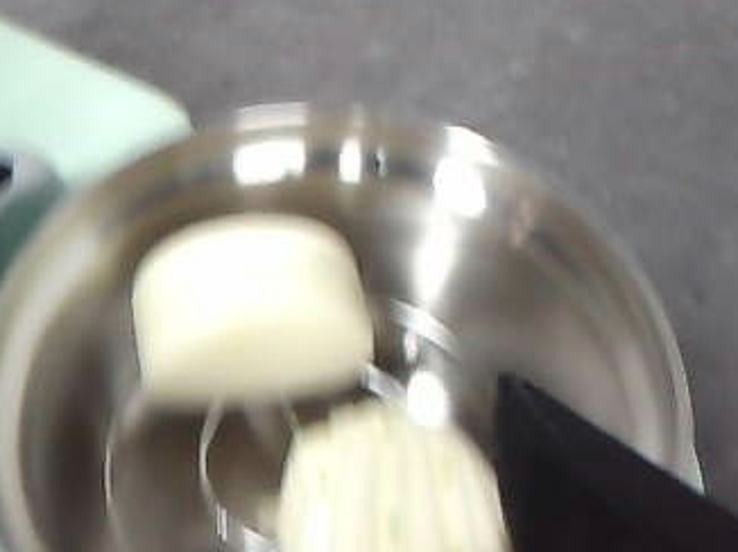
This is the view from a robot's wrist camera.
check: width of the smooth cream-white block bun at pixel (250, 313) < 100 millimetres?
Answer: yep
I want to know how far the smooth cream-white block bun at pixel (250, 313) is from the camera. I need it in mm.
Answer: 251 millimetres
